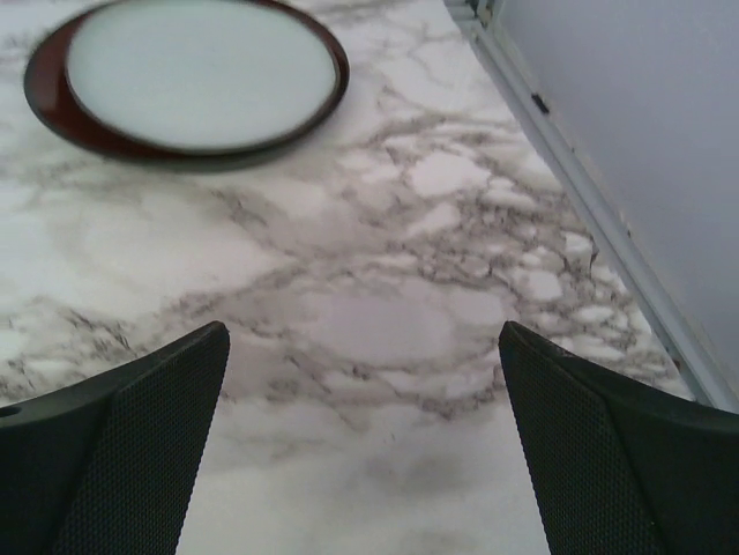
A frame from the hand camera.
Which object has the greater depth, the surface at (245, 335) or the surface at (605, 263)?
surface at (605, 263)

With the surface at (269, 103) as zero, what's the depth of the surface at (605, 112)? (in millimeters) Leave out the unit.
76

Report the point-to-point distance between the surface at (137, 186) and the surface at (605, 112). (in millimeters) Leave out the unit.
353

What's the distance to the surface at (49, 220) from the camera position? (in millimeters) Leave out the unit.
250

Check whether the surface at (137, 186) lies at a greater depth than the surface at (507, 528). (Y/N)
Y

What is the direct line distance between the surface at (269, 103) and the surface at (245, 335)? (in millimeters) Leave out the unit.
156

